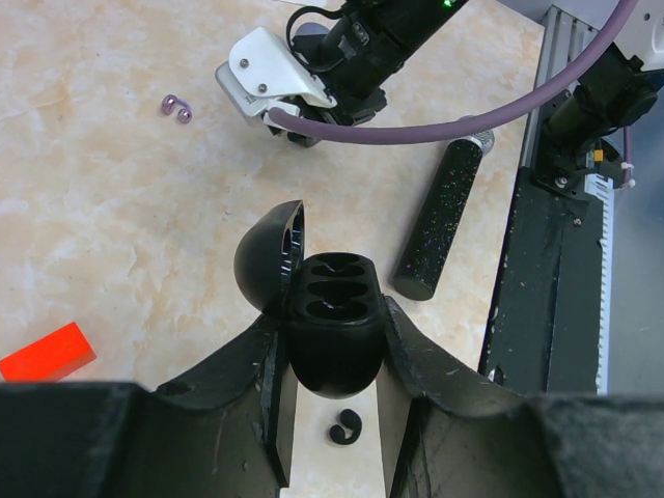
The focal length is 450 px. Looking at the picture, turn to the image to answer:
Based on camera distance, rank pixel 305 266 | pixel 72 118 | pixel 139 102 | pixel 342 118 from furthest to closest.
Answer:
pixel 139 102 → pixel 72 118 → pixel 342 118 → pixel 305 266

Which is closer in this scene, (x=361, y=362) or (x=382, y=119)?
(x=361, y=362)

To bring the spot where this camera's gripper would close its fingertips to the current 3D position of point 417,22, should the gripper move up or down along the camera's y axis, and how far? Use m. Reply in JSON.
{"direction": "up", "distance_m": 0.173}

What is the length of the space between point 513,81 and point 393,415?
642mm

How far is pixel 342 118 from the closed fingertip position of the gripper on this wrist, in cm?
22.3

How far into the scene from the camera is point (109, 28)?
0.464 metres

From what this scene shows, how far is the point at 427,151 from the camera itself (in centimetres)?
51.2

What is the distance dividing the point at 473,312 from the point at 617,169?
13.01 inches

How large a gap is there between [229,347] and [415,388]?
0.141 feet

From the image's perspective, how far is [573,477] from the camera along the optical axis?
3.0 centimetres

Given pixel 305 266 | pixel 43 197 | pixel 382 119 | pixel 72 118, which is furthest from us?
pixel 382 119

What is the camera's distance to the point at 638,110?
1.557 feet

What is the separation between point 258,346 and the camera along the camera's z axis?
0.096 meters

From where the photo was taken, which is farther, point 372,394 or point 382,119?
point 382,119

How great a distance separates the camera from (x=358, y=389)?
0.107 meters

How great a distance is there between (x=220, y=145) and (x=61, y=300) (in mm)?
196

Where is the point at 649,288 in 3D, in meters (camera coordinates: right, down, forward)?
(0.364, 0.046, 0.506)

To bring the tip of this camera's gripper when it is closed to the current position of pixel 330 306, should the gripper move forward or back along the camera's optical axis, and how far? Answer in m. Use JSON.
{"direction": "back", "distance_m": 0.043}

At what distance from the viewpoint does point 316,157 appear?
1.518ft

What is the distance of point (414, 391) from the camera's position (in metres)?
0.072

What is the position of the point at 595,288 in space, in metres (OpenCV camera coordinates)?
(0.285, 0.043, 0.481)

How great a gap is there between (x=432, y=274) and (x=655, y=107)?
55.9 centimetres

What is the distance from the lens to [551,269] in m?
0.479

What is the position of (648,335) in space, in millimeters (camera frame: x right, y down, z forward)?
(339, 93, 473)

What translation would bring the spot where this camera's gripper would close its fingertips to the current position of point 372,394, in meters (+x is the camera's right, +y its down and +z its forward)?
(0.033, 0.100, 0.219)

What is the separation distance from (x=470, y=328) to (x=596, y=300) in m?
0.160

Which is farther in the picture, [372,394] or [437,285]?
[437,285]
